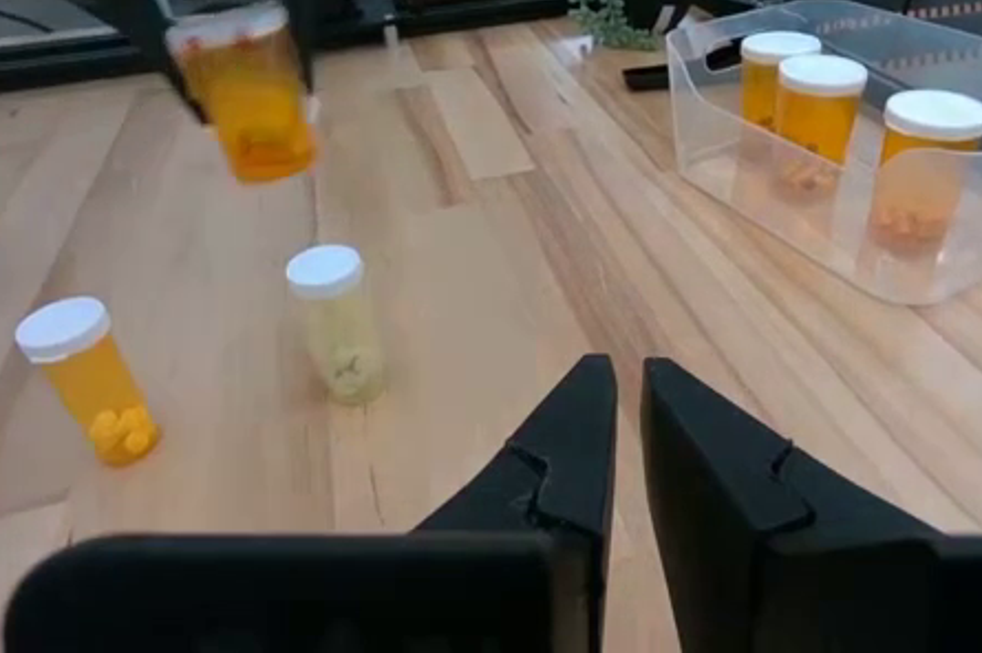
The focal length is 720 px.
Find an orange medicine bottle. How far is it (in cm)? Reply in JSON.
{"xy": [65, 336], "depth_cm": 23.9}
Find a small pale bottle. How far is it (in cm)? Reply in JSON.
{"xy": [329, 287], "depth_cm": 26.3}
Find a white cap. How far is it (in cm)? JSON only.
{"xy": [947, 115], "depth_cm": 33.1}
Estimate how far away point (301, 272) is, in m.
0.26
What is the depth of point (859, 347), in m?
0.31
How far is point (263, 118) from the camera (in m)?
0.31
